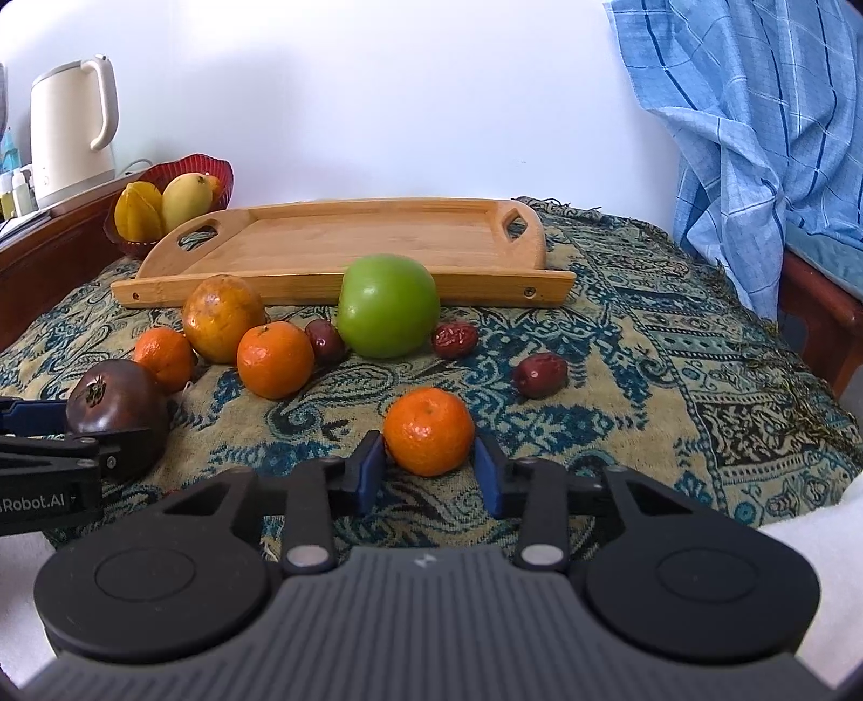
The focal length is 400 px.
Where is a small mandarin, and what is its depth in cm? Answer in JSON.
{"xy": [429, 432], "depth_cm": 15.3}
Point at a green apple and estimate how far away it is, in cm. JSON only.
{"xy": [389, 305], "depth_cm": 20.2}
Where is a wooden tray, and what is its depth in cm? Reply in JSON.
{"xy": [486, 294], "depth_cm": 26.5}
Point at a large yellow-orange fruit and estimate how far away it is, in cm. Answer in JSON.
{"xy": [224, 316], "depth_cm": 20.6}
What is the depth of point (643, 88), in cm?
46.4
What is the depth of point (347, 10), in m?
0.50
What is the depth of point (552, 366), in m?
0.19
